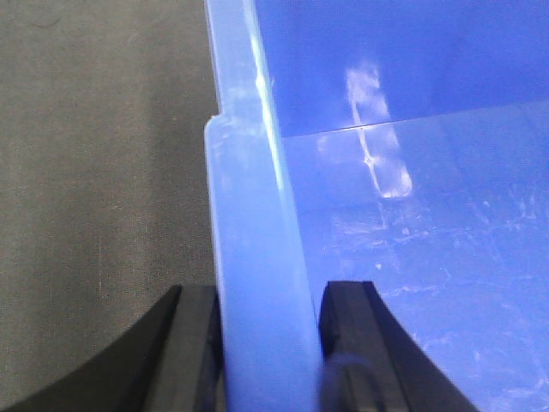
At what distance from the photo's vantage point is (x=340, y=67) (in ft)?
0.883

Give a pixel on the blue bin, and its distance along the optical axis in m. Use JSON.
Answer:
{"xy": [412, 215], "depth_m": 0.295}

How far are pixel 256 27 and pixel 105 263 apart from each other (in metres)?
0.364

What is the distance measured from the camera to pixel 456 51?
274mm

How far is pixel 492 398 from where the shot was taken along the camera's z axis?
242 mm

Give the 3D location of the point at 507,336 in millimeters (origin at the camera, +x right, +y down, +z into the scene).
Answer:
(147, 90, 258)

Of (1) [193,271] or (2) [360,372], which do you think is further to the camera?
(1) [193,271]

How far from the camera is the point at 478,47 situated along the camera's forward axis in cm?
27.3

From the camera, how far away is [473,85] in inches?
12.04

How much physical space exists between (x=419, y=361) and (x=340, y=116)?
0.838 ft

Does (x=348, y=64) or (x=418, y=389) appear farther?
(x=348, y=64)

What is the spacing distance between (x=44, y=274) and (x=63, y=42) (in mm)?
338

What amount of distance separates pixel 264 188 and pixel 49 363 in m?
0.391

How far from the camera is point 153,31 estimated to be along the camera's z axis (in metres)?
0.613

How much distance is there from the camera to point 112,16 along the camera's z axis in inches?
24.61

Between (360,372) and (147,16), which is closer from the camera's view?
(360,372)

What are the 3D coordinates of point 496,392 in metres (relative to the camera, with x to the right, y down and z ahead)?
(0.132, 0.117, 0.243)

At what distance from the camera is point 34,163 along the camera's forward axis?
1.662ft
